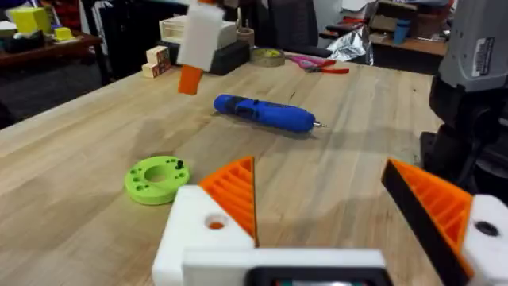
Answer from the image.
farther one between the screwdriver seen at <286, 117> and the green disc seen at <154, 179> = the screwdriver
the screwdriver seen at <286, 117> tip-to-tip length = 22.5 cm
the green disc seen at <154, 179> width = 8.3 cm
